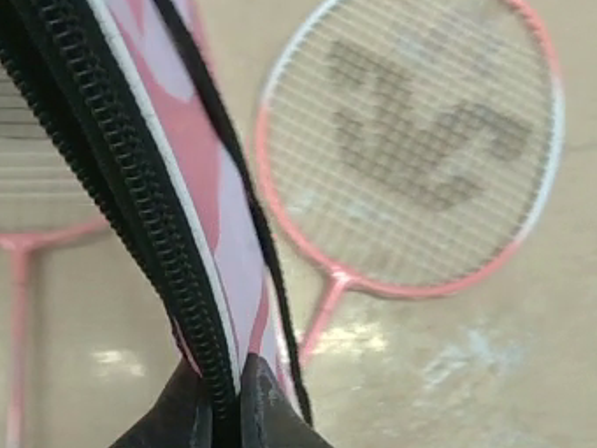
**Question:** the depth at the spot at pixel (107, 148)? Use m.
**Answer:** 0.086

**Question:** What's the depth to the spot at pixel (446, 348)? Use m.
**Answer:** 0.441

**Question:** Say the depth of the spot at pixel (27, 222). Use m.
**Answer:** 0.399

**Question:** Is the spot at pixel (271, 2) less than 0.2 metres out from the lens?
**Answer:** No

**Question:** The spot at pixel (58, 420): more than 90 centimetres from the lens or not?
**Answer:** No

